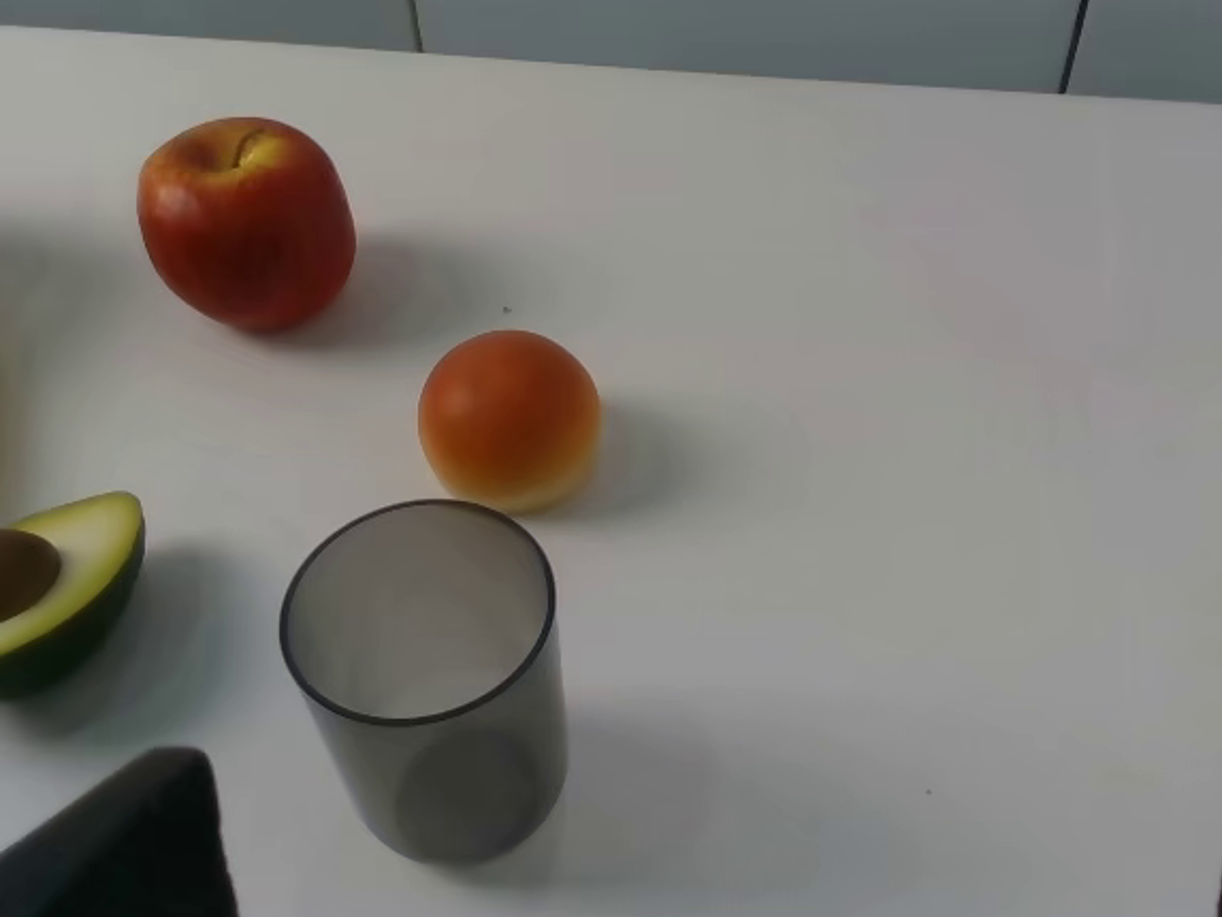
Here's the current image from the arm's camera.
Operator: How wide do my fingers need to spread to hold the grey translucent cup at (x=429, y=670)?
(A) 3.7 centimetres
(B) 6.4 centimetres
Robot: (B)
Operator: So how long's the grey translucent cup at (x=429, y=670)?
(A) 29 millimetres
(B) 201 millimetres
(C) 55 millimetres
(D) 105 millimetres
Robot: (D)
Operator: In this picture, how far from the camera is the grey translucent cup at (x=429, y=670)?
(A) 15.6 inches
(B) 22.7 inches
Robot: (A)
